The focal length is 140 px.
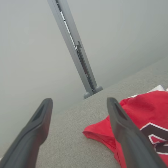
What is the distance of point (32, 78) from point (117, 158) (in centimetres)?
52.5

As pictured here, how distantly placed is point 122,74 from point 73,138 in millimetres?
555

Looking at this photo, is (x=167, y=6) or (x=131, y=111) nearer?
(x=131, y=111)

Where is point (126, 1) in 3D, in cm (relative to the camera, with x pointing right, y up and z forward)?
(19.6, 37.7, 63.7)

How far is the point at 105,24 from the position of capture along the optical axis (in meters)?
0.645

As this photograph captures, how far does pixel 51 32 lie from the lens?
1.926ft

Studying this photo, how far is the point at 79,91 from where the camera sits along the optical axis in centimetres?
71.6

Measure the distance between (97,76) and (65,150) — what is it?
1.653 ft

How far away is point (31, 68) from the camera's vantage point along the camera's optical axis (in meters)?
0.609

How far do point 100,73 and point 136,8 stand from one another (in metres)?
0.349

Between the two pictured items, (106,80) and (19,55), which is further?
(106,80)

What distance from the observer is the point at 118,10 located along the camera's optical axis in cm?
64.0

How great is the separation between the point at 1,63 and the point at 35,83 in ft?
0.530

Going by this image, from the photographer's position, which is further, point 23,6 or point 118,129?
point 23,6

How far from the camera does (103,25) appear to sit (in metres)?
0.646

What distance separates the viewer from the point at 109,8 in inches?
24.71

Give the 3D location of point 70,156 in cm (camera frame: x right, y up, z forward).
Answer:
(-2.5, -13.8, 25.0)

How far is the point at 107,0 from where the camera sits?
616 millimetres

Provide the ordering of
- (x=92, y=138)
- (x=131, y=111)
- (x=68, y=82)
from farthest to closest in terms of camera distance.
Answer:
(x=68, y=82) > (x=92, y=138) > (x=131, y=111)

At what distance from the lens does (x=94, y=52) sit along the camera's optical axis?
2.227 feet

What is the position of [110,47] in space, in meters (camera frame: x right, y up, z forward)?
(0.132, 0.182, 0.690)

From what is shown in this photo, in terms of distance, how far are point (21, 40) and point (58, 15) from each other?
185mm

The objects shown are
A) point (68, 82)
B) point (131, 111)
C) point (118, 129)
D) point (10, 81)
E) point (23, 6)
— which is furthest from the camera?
point (68, 82)
